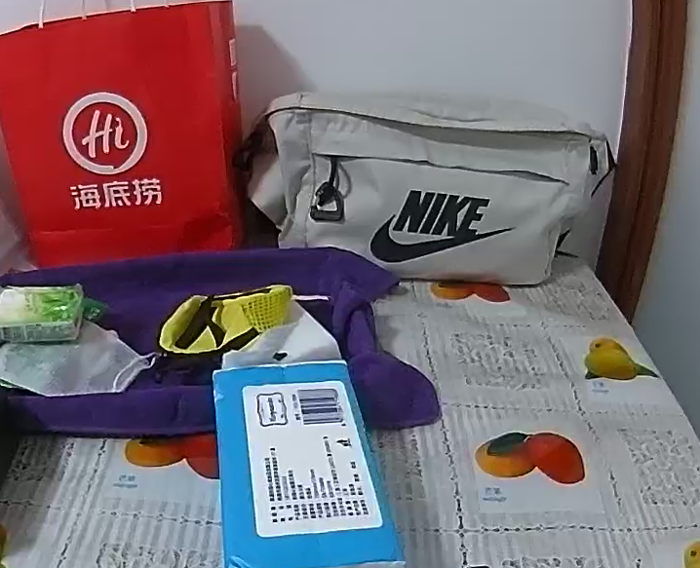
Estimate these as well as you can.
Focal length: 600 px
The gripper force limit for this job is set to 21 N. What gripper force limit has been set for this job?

The gripper force limit is set to 21 N.

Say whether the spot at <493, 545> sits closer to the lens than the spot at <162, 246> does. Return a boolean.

True

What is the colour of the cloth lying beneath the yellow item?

The cloth is purple.

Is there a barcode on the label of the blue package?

Yes, there is.

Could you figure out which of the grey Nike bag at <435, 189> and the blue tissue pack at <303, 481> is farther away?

The grey Nike bag

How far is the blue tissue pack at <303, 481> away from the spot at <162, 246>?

Around 14.5 in

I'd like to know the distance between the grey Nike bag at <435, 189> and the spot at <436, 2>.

Around 9.4 in

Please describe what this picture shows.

The picture shows a fruit-patterned tablecloth holding a red paper bag, a pale Nike bag, a purple cloth, a blue package with a white label, and a few smaller items.

